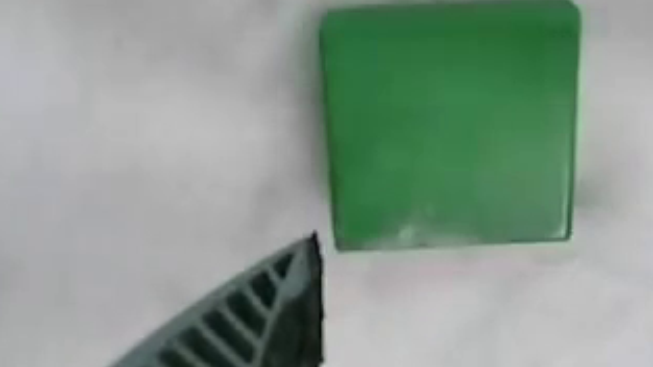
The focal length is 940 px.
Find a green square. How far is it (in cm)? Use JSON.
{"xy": [449, 94], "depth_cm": 12.9}
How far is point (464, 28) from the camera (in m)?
0.125
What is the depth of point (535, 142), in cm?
13.2
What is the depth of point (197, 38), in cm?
13.5
